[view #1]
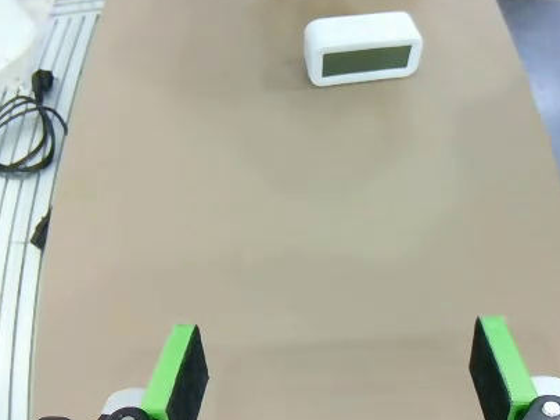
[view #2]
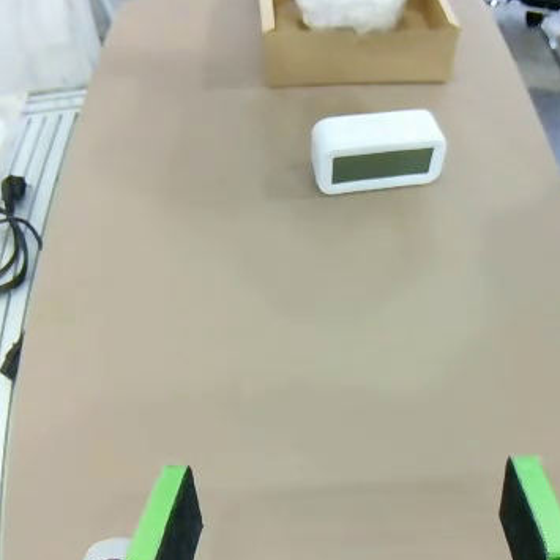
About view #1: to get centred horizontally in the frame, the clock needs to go left.
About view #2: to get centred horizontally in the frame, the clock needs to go left.
